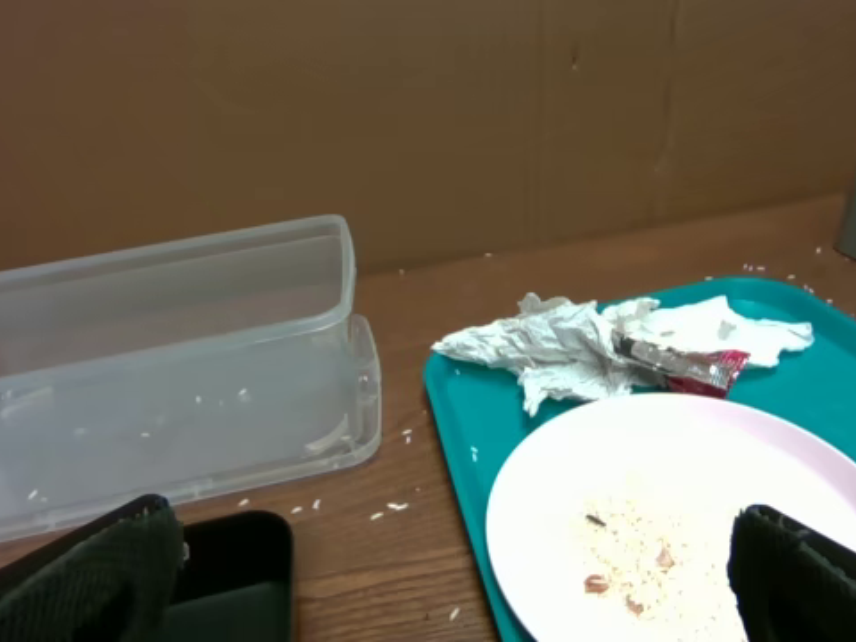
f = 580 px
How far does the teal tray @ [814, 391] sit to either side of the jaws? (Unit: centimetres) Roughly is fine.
right by 23 centimetres
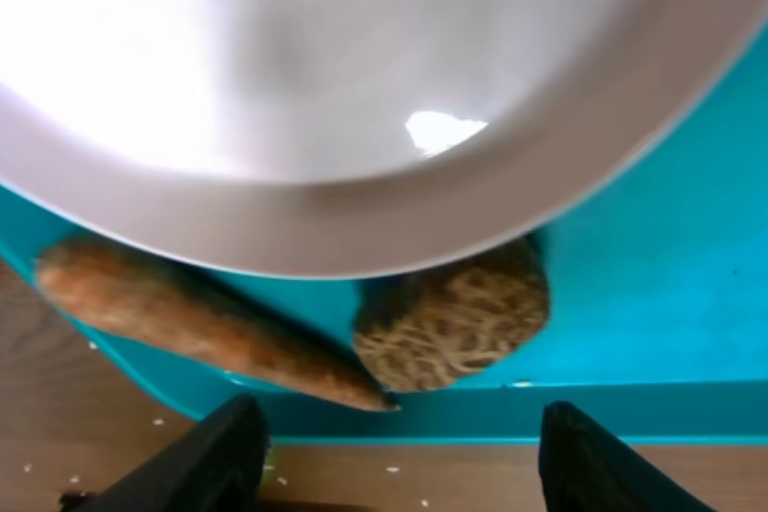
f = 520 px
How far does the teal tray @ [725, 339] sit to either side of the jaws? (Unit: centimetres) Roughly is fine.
right by 10 centimetres
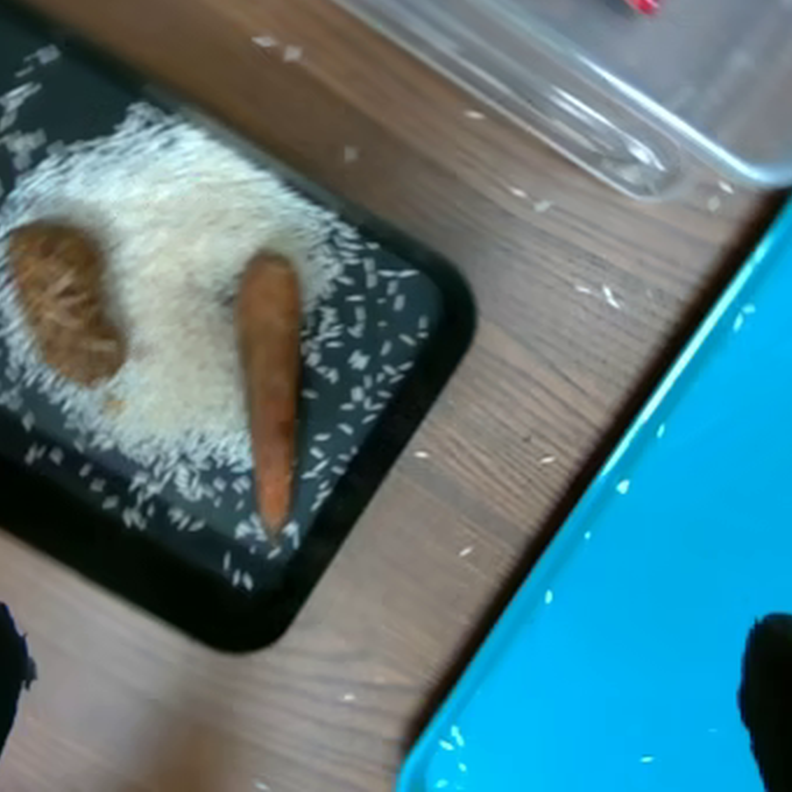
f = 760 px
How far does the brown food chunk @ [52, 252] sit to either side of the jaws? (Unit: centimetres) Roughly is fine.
left by 13 centimetres
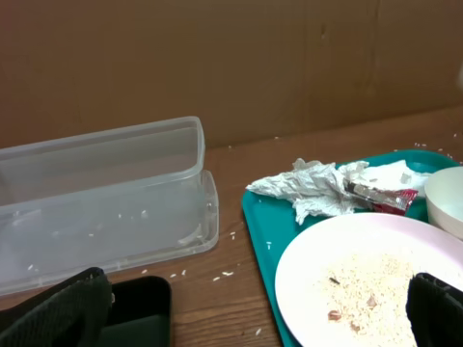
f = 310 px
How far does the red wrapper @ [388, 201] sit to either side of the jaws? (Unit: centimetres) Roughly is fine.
right by 14 centimetres
